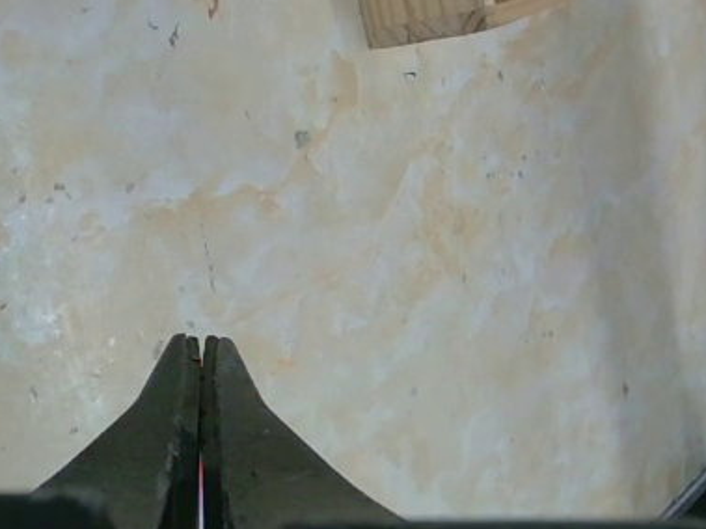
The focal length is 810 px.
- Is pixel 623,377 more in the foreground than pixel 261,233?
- no
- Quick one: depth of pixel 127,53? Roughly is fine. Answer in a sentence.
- Relative to the camera, pixel 127,53 sits at a depth of 22 centimeters.
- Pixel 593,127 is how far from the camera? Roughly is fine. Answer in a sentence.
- Pixel 593,127 is at a depth of 39 centimeters.
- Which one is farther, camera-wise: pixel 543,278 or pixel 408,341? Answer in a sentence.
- Of pixel 543,278 and pixel 408,341, the more remote from the camera is pixel 543,278.
